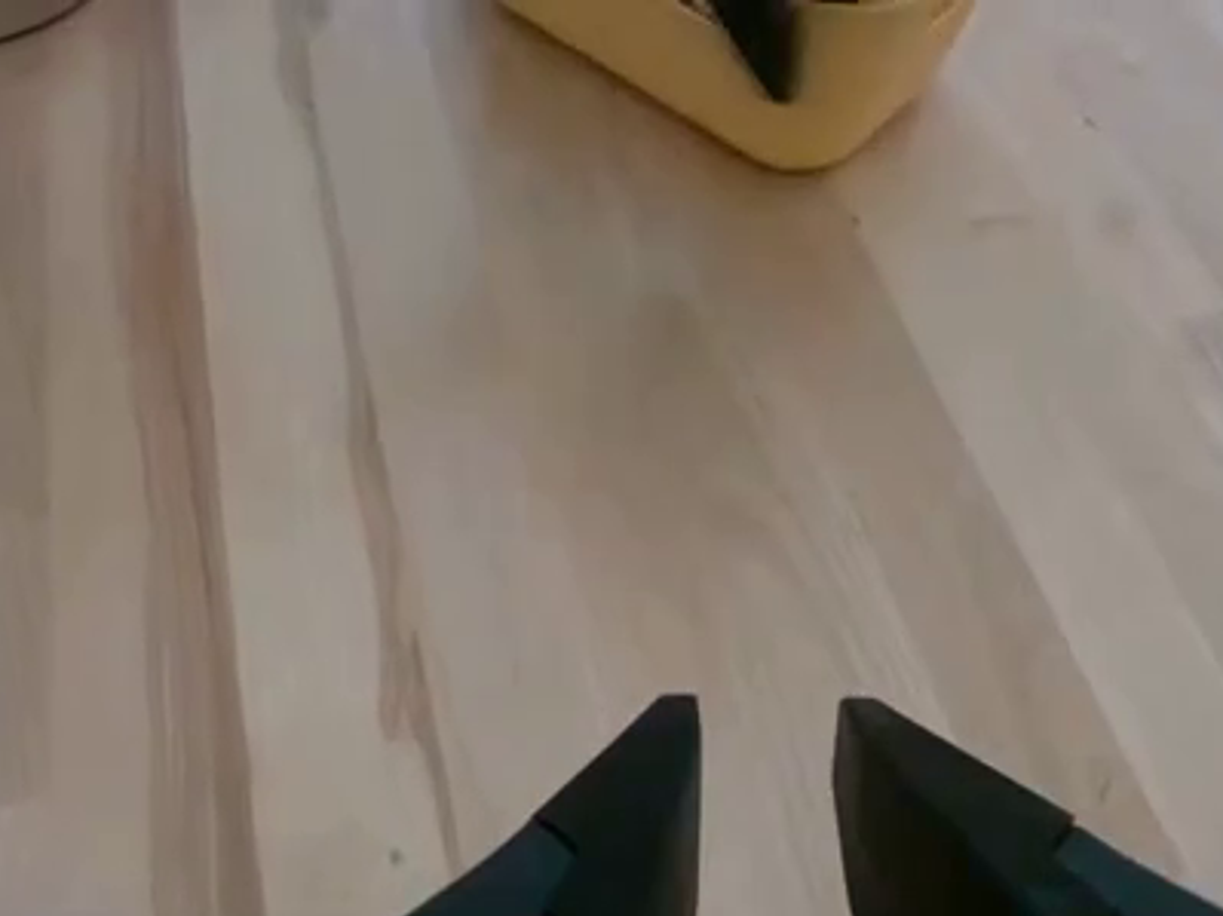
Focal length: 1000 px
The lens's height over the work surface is 0.25 meters.
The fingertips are 0.14 meters off the work surface.
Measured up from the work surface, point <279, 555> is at 0.00 meters.
